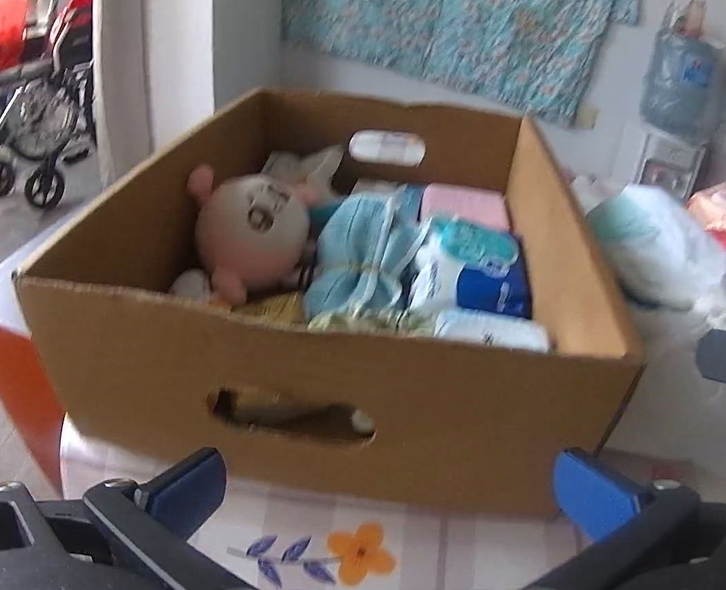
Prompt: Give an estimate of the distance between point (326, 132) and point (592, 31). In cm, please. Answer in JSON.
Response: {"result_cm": 172.1}

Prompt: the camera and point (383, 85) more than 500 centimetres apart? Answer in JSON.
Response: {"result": false}

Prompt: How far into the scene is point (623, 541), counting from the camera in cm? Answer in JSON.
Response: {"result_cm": 6.8}

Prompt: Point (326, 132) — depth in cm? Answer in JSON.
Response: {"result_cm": 54.0}

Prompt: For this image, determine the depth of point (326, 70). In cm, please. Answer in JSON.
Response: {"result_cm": 204.7}

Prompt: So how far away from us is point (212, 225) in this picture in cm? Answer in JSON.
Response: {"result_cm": 37.6}

